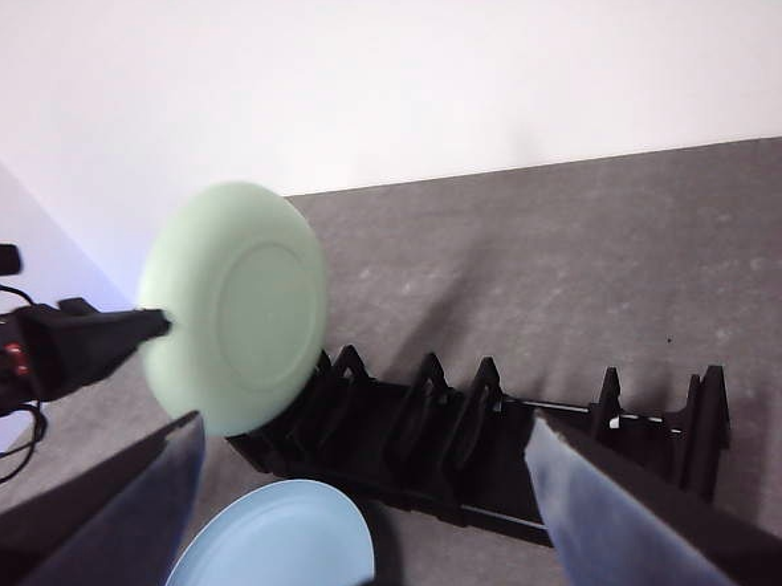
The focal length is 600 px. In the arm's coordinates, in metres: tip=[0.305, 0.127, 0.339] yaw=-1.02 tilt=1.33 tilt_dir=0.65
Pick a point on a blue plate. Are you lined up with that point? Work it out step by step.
Blue plate: pixel (268, 568)
Spot straight below the gripper: below the picture
Offset right in the picture ~ -0.214 m
Offset up in the picture ~ 0.191 m
Picture right, in the arm's axes = (cos(yaw), sin(yaw)) = (cos(-1.02), sin(-1.02)) = (0.523, -0.852)
Picture up, in the arm's axes = (-sin(yaw), cos(yaw)) = (0.852, 0.523)
Move = offset right * picture right + offset up * picture up = -0.214 * (0.523, -0.852) + 0.191 * (0.852, 0.523) = (0.051, 0.282) m
Goal = tip + move = (0.305, 0.127) + (0.051, 0.282) = (0.356, 0.409) m
Distance to move = sqrt(0.051**2 + 0.282**2) = 0.287 m
Lined up (within 0.02 m)? 0.287 >= 0.02, so no
